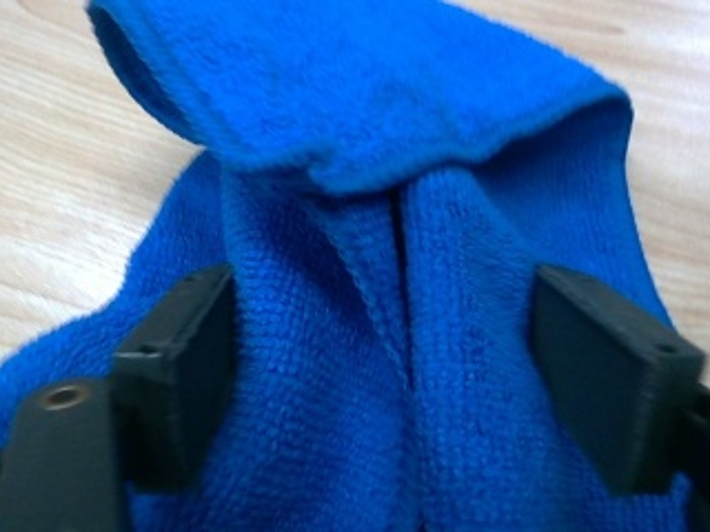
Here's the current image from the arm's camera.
Prompt: I wonder if the spot at pixel <617, 196> is further away from the camera than the spot at pixel <189, 302>.
Response: yes

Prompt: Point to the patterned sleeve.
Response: I can't find the patterned sleeve in this picture.

Prompt: How far is the spot at pixel <566, 413> to the cloth at <373, 114>?
Response: about 0.064 meters

